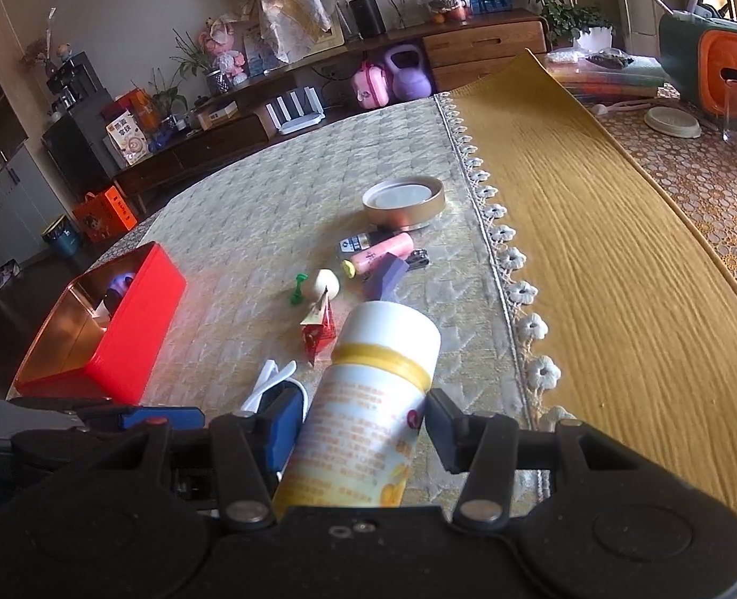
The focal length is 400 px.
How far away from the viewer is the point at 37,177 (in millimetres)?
2106

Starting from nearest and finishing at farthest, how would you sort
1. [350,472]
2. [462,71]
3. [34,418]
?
[350,472]
[34,418]
[462,71]

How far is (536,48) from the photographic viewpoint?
4.120ft

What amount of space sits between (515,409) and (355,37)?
1954 mm

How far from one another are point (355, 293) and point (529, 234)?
0.491 ft

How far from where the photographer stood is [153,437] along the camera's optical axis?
0.076 metres

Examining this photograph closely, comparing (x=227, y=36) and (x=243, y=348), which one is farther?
(x=227, y=36)

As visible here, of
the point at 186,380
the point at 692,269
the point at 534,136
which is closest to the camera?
the point at 692,269

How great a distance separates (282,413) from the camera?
111 millimetres

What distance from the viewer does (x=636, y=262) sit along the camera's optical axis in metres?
0.245

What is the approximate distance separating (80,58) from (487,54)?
245.2cm

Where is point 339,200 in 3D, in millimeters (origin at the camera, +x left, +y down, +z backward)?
(33, -111, -437)

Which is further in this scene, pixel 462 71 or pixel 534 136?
pixel 462 71

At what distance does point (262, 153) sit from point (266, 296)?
1.339 feet

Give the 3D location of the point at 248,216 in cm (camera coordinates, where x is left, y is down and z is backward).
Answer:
(15.4, -10.7, -49.0)

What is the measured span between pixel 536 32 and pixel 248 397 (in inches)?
64.70

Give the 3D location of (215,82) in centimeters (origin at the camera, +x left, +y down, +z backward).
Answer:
(78.1, -111.0, -171.0)

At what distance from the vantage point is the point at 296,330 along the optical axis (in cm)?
30.7

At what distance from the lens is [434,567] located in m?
0.045

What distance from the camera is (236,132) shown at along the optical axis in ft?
5.817

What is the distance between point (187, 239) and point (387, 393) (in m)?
0.484

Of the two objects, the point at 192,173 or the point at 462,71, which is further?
the point at 192,173

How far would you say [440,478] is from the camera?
190 millimetres
